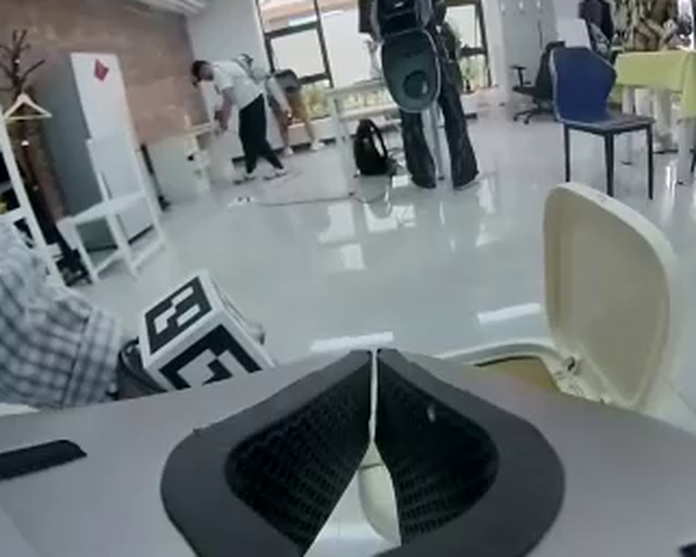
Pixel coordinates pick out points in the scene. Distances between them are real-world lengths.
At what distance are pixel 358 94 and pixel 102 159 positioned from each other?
6.036 feet

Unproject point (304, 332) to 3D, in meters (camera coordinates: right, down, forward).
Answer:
(-0.154, 0.195, 1.194)

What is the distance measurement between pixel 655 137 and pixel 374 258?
8.057 ft

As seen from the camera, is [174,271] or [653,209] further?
[174,271]

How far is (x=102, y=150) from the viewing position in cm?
182.2

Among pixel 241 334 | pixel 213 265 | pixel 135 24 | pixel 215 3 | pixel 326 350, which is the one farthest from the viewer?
pixel 215 3

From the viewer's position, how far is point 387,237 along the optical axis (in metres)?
1.67

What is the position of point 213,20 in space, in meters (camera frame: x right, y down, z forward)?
(-1.970, -3.458, 3.482)

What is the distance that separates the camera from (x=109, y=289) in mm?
1774

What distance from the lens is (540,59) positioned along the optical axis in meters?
3.32

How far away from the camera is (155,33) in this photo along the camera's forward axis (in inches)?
122.79

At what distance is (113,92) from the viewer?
2.04 m

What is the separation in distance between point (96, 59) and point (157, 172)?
1502 mm

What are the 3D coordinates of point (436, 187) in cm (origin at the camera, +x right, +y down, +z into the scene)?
(61.9, -61.6, 215.4)

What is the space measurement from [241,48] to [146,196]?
3.12 meters

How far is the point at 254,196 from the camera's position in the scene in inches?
113.03

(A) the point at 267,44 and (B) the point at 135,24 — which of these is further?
(A) the point at 267,44

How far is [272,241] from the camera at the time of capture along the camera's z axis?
1941 mm

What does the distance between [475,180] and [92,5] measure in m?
4.11

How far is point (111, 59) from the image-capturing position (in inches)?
77.15

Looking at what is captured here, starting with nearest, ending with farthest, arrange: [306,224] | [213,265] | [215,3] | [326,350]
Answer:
[326,350] < [213,265] < [306,224] < [215,3]

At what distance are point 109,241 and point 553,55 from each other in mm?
3379

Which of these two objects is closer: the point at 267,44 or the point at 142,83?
the point at 142,83
